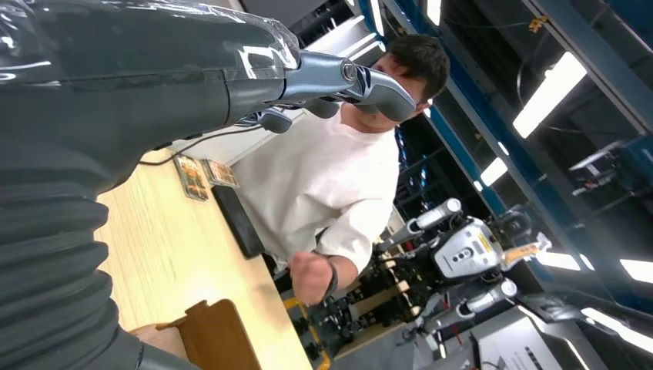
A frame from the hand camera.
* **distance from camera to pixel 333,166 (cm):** 84.3
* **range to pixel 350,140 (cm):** 84.6
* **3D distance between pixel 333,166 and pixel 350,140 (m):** 0.078
